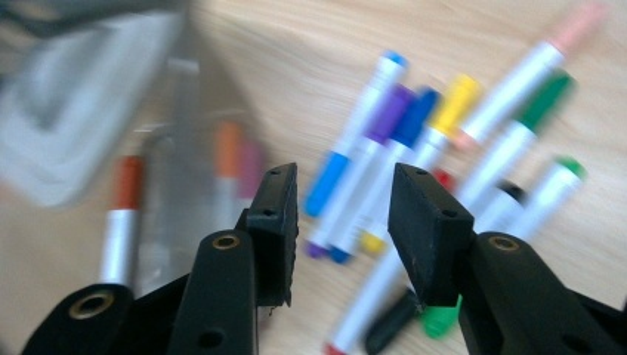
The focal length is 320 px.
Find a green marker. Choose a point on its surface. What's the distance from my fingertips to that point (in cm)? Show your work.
Where the fingertips would meet: pixel (338, 195), depth ≈ 11.2 cm
Green marker: pixel (541, 99), depth ≈ 20.0 cm
Forward = object depth − fingertip depth = 20.0 − 11.2 = 8.8 cm
Right of the fingertips ≈ 13.5 cm
Down from the fingertips ≈ -5.5 cm
Straight-line distance = √(forward² + right² + down²) = √(8.8² + 13.5² + (-5.5)²) = 17.0 cm
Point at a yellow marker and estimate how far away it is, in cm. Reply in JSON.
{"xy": [450, 99], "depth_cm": 21.5}
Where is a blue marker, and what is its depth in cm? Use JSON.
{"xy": [348, 156], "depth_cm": 22.4}
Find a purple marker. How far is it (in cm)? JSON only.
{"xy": [388, 120], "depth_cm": 22.2}
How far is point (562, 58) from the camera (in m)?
0.218
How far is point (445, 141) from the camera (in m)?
0.213
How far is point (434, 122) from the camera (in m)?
0.215
